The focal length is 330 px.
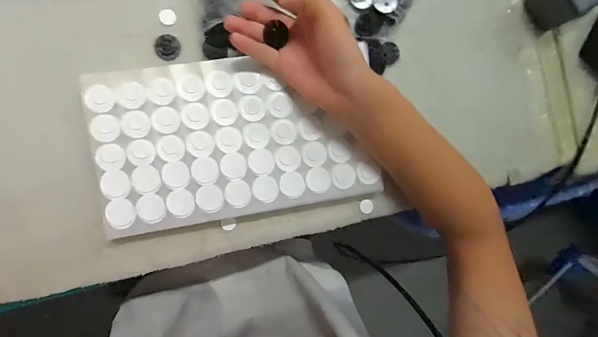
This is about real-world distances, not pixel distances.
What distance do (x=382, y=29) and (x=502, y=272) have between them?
29.5cm

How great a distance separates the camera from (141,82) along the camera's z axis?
33.3 centimetres

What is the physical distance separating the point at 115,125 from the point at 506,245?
427mm

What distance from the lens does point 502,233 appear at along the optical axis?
0.366 metres

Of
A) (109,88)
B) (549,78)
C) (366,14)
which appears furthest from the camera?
(549,78)

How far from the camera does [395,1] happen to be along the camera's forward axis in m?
0.375

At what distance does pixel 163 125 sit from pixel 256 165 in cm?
10.2

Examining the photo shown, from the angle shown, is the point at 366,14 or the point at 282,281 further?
the point at 282,281

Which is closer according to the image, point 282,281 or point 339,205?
point 339,205

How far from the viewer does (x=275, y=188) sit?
356 mm

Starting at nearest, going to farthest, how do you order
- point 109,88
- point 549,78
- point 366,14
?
point 109,88 → point 366,14 → point 549,78

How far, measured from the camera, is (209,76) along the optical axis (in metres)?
0.343

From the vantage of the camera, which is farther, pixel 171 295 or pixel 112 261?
pixel 171 295

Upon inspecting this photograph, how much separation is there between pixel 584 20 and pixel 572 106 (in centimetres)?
10.6

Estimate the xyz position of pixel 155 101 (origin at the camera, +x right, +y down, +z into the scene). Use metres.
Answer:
(-0.144, -0.067, 0.335)

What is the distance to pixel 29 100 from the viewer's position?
0.341m

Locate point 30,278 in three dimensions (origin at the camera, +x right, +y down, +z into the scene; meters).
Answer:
(-0.277, 0.114, 0.345)

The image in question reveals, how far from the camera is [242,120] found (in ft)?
1.146

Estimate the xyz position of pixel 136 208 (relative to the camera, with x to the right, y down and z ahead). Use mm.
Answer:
(-163, 40, 334)

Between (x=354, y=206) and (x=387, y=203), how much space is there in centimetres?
3.9

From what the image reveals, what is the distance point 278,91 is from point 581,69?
0.392 meters

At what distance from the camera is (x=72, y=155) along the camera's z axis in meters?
0.351

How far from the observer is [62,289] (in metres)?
0.348
